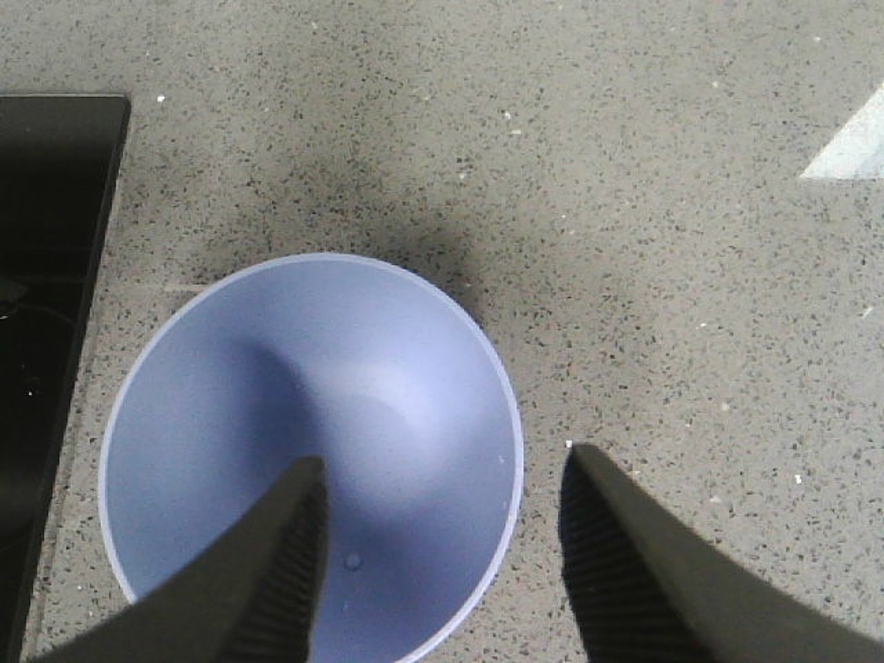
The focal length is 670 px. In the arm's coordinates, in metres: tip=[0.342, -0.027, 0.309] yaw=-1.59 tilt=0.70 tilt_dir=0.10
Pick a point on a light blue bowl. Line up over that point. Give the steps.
Light blue bowl: at (336, 358)
Going straight down, the gripper lands at: (486, 527)
Error right in the image: about -0.064 m
Error up in the image: about 0.074 m
Image right, in the arm's axes = (cos(yaw), sin(yaw)) = (cos(-1.59), sin(-1.59)) = (-0.019, -1.000)
Image up, in the arm's axes = (-sin(yaw), cos(yaw)) = (1.000, -0.019)
Move = error right * image right + error up * image up = -0.064 * (-0.019, -1.000) + 0.074 * (1.000, -0.019) = (0.075, 0.063) m
New position = tip + move = (0.342, -0.027) + (0.075, 0.063) = (0.417, 0.036) m
Distance to move = sqrt(0.075^2 + 0.063^2) = 0.098 m
Lined up before moving (within 0.02 m)? 0.098 >= 0.02, so no
